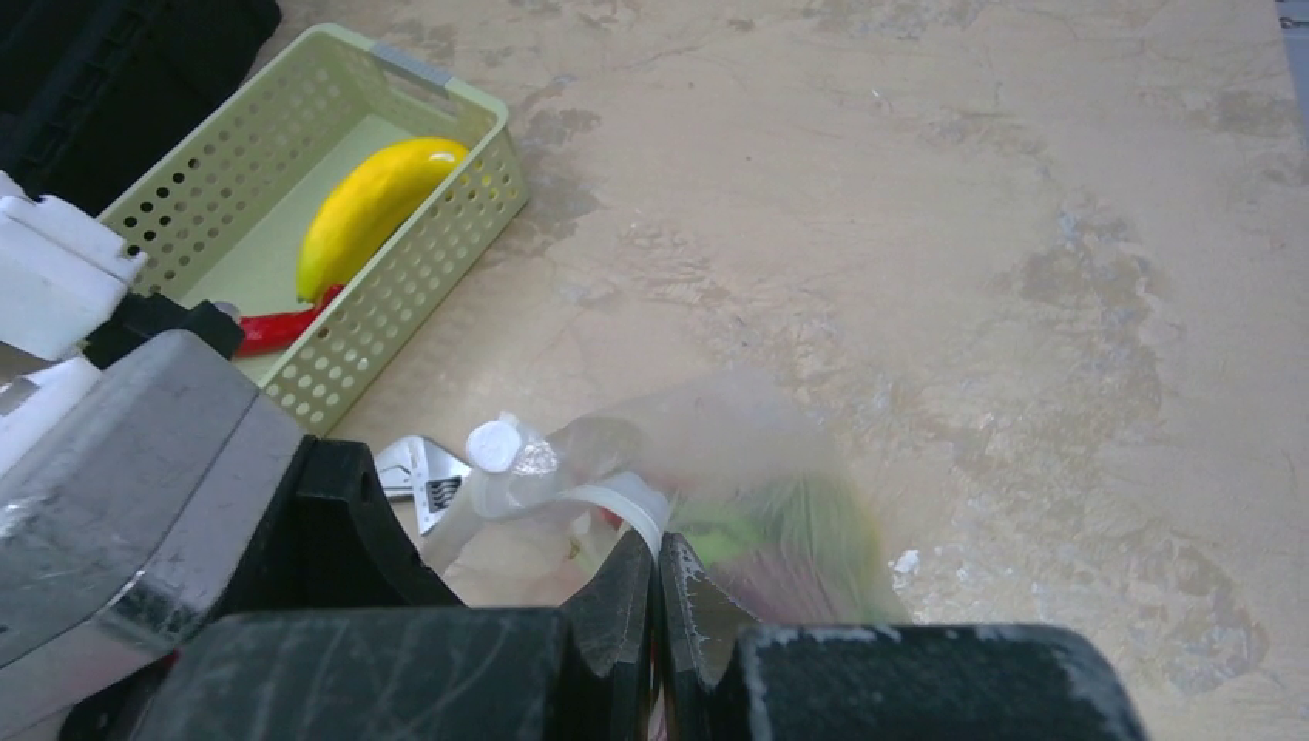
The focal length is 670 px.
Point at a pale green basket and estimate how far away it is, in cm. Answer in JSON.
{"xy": [215, 212], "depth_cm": 51.2}
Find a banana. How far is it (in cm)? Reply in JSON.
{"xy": [388, 186], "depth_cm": 46.1}
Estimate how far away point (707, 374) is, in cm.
44.0
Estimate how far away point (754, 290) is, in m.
0.461
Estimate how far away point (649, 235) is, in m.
0.491
